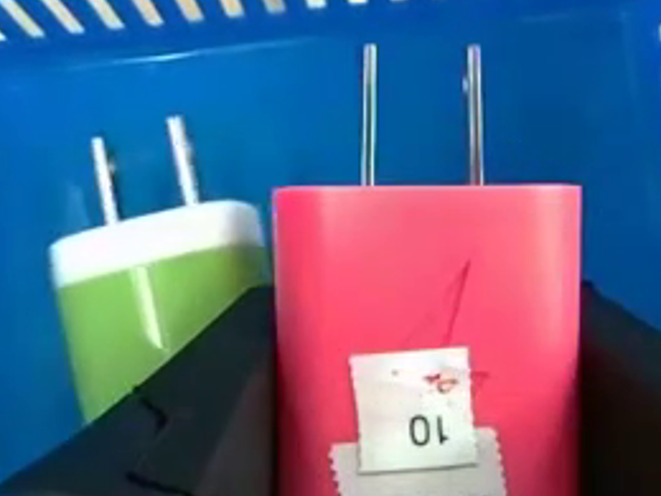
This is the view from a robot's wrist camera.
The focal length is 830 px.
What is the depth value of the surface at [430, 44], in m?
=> 0.142 meters.
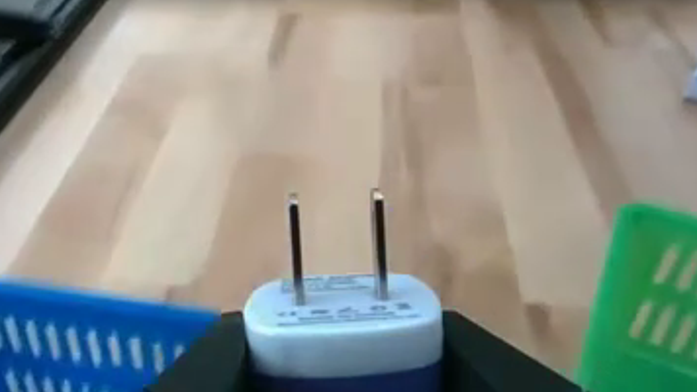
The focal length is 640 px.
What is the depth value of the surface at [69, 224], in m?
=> 0.287 meters.
